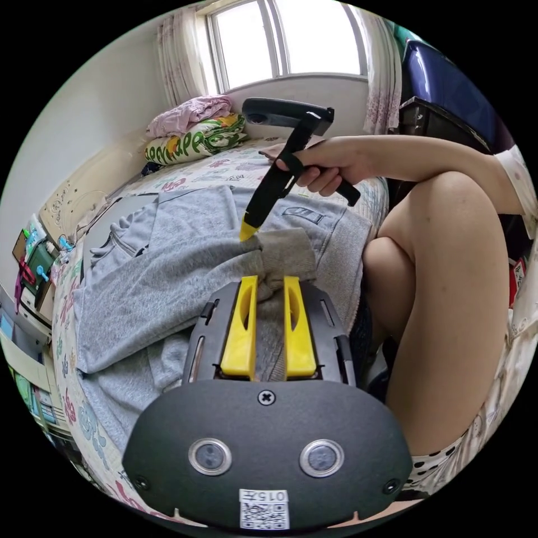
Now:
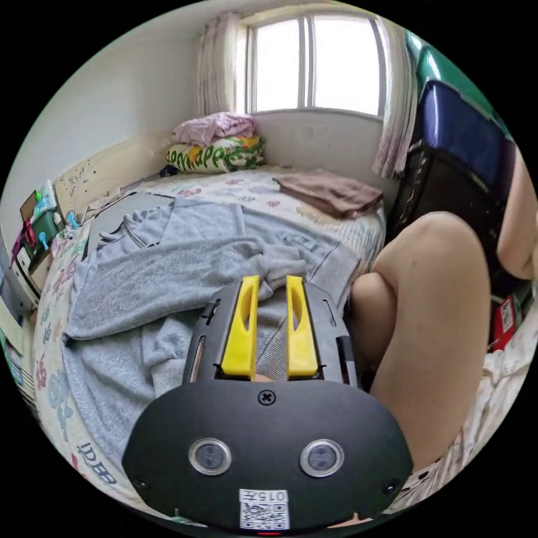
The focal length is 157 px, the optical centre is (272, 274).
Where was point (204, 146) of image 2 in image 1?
[181, 135]
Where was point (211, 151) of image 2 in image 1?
[189, 137]
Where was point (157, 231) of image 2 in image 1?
[145, 233]
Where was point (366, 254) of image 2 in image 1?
[375, 219]
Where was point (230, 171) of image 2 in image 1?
[213, 154]
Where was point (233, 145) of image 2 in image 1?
[212, 127]
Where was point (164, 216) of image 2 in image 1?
[150, 215]
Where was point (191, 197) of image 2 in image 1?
[176, 188]
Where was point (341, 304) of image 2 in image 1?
[358, 278]
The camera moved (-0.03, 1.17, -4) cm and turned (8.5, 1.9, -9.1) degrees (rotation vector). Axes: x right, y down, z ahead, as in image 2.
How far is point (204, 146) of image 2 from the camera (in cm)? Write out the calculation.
Same point in image 1: (181, 135)
Lens distortion: too large to triangulate
Depth by eye ≈ 102.9 cm
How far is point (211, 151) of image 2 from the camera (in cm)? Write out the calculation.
Same point in image 1: (189, 137)
Lens distortion: too large to triangulate
Depth by eye ≈ 100.3 cm
